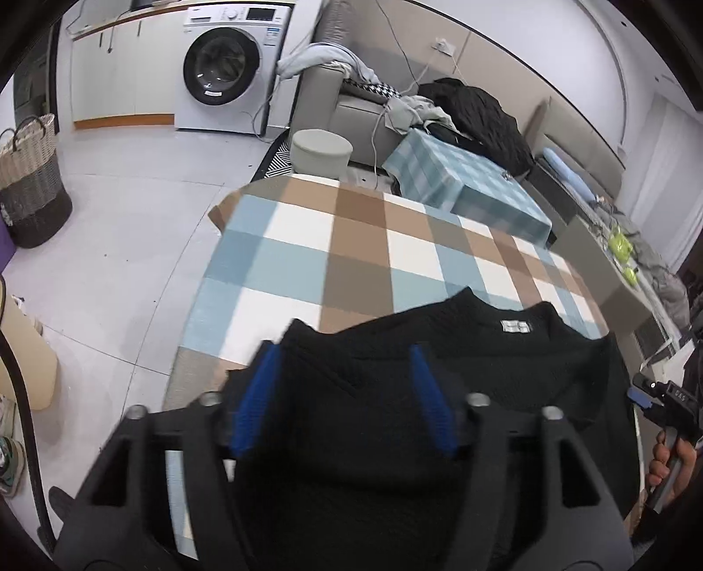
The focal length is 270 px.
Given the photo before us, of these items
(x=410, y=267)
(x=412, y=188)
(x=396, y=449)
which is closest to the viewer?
(x=396, y=449)

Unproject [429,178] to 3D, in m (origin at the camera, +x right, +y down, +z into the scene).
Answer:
(0.361, -0.438, 1.075)

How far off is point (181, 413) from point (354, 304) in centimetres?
19.0

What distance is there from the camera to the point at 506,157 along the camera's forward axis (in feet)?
4.367

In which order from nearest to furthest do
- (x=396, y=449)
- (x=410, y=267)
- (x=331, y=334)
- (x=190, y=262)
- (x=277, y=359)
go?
(x=277, y=359), (x=396, y=449), (x=331, y=334), (x=410, y=267), (x=190, y=262)

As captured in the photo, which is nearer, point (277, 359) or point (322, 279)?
point (277, 359)

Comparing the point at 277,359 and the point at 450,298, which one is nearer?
the point at 277,359

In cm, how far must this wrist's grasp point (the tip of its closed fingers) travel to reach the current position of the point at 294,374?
6.4

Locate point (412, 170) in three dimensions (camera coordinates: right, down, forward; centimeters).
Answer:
(32.8, -53.3, 122.4)

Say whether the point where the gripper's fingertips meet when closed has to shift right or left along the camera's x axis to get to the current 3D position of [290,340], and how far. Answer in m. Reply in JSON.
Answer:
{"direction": "left", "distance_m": 0.040}

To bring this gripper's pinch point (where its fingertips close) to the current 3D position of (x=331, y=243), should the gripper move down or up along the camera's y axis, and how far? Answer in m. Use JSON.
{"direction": "up", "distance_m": 0.074}

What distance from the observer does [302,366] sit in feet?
0.594

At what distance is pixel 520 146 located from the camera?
4.379 ft

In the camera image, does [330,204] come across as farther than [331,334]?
Yes

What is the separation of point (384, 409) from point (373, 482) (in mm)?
56

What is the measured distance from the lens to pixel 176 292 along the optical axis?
0.736 meters

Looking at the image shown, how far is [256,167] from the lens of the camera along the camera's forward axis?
1.336 metres

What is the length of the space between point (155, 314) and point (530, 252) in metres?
0.969

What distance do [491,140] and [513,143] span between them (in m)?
0.184

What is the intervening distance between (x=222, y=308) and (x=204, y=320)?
1.9 cm

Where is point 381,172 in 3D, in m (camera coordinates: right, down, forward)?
(0.211, -0.629, 1.503)

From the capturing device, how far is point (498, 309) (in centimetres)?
29.8

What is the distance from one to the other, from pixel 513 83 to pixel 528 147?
902 mm

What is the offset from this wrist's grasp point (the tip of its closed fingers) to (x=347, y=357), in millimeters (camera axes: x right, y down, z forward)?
(2, 23, 66)

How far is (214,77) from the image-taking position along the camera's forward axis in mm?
1235

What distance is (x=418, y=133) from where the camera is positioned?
121.2 cm

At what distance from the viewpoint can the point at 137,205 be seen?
0.918 meters
